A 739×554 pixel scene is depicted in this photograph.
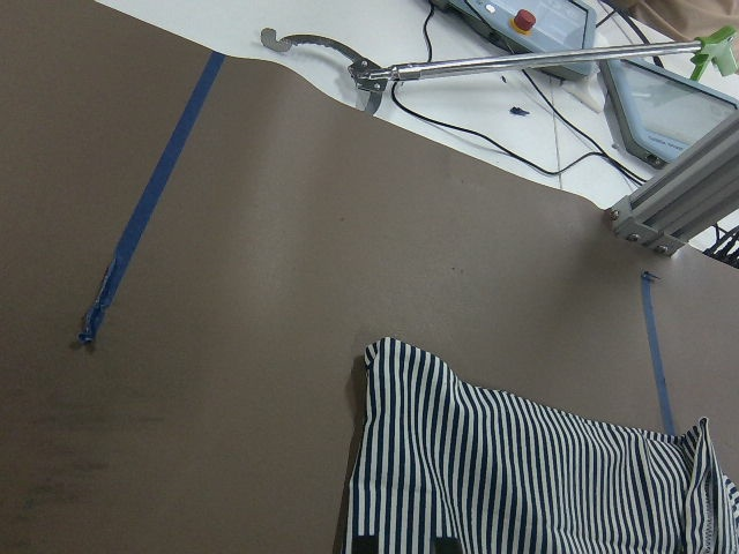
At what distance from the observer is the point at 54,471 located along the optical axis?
246mm

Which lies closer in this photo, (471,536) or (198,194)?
(471,536)

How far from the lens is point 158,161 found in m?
0.349

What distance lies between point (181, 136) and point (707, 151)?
0.391 meters

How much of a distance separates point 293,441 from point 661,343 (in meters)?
0.323

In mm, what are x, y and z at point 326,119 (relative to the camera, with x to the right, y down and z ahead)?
(-35, -127, 424)

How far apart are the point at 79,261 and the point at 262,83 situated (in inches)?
7.93

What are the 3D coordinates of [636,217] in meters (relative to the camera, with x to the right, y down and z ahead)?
(0.231, -0.054, 0.464)

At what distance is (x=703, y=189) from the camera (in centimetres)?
42.9

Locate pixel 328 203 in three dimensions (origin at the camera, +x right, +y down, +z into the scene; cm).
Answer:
(-3.0, -5.5, 38.4)

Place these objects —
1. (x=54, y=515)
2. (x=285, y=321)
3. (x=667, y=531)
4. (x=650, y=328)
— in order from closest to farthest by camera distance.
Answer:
(x=54, y=515) → (x=285, y=321) → (x=667, y=531) → (x=650, y=328)

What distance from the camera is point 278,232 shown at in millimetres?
356

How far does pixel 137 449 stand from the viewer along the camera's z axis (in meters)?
0.263

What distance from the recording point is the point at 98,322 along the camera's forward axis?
0.285 metres

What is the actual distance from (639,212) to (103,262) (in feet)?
1.366

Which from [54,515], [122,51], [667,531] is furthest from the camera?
[122,51]

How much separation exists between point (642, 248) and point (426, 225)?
0.226 m

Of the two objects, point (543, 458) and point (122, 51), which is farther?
point (122, 51)

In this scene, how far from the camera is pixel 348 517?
0.285m

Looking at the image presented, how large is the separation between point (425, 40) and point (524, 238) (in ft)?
1.322

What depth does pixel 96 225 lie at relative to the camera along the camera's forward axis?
311 mm

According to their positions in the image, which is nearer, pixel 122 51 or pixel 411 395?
pixel 411 395

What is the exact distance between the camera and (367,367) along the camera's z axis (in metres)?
0.332
